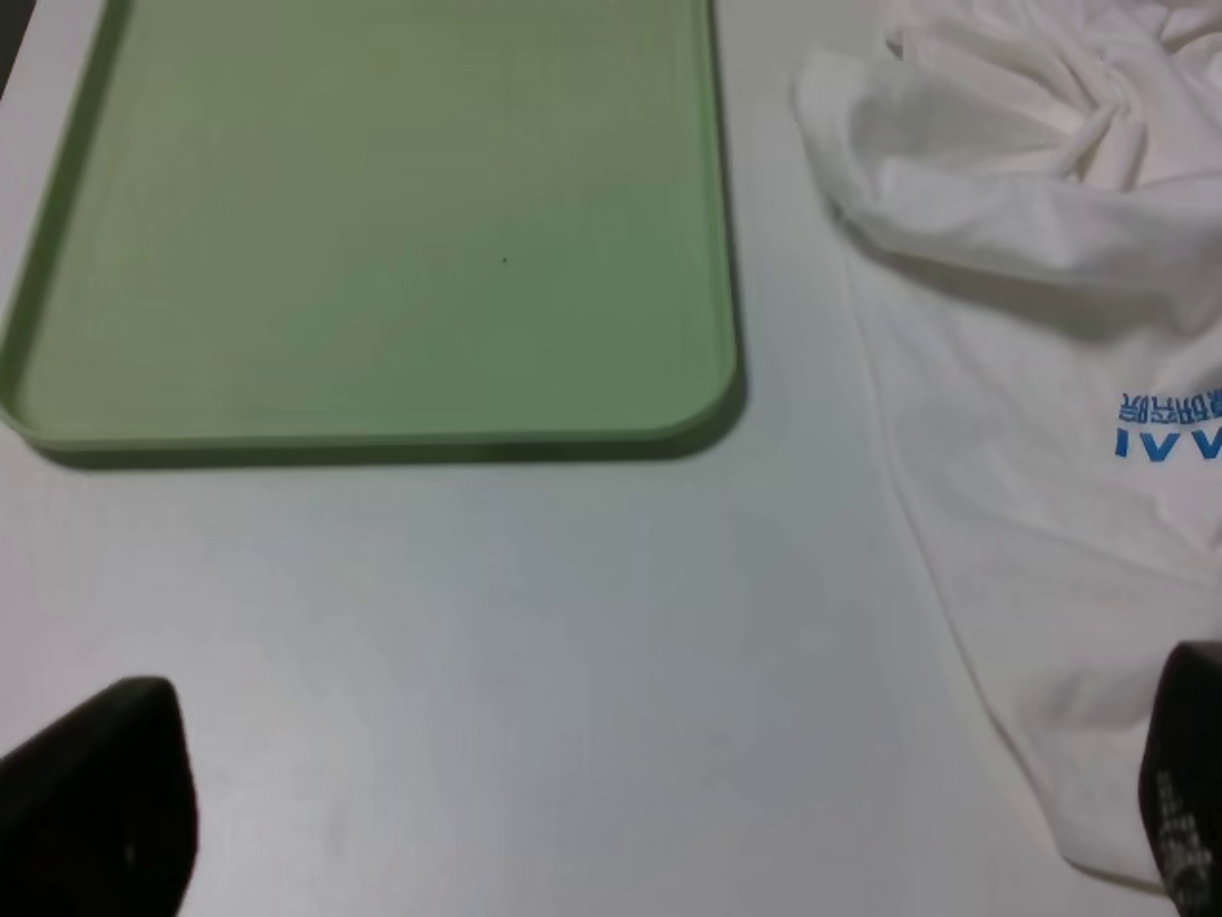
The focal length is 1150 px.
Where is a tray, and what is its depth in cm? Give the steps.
Pixel: (382, 232)
Edge pixels: (31, 234), (728, 234)
Apparent size = 728 - 31 = 697 px
Physical size ≈ 26.8 cm
Depth = focal length × physical size / apparent size = 1150 × 26.8 / 697 = 44.2 cm
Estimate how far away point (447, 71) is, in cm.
49.1
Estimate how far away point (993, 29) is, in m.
0.508
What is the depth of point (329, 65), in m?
0.492
